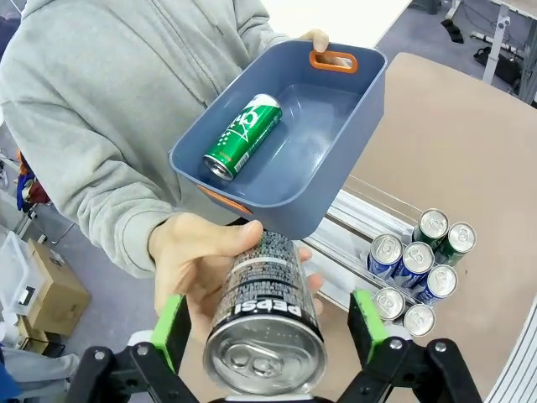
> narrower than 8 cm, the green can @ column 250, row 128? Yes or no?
Yes
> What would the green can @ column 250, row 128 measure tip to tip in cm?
13.8 cm
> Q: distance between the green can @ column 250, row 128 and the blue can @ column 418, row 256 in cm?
31.9 cm
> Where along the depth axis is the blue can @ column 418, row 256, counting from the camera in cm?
42.8 cm
